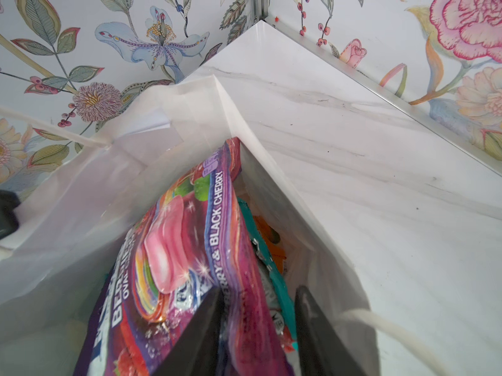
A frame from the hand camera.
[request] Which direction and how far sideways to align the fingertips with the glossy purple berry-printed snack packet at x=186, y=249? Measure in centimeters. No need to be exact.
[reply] Left: 4 cm
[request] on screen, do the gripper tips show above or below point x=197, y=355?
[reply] Above
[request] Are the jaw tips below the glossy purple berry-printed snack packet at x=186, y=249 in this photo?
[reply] Yes
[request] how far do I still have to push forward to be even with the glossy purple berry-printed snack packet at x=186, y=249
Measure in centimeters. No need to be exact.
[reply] 2 cm
